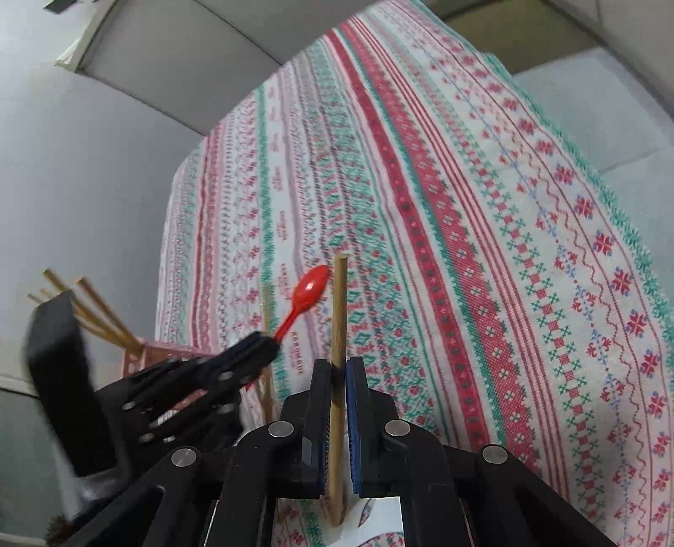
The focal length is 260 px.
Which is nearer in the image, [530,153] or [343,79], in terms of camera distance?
[530,153]

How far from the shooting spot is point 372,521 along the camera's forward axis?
17.3 cm

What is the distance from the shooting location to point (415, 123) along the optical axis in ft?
0.78

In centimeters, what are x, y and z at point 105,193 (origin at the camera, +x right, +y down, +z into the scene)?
(-58.5, -21.6, 56.5)

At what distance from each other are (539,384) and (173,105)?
1.09 m

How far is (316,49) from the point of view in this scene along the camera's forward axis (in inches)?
14.57

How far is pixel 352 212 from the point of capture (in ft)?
0.84

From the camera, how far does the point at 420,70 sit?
0.813ft

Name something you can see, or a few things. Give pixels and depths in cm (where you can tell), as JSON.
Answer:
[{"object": "pink perforated basket", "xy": [160, 356]}, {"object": "white patterned plate", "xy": [379, 511], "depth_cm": 17.3}]

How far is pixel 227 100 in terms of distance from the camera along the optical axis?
79.1cm

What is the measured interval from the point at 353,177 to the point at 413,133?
71mm

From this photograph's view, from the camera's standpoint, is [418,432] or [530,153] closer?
[418,432]

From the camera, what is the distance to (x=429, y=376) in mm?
188

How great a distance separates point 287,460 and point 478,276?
168 millimetres

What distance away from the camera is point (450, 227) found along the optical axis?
0.664 feet

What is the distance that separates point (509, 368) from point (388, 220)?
0.478 feet

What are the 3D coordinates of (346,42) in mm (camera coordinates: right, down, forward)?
(17, -342, 329)

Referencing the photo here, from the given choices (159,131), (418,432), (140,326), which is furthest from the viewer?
(159,131)
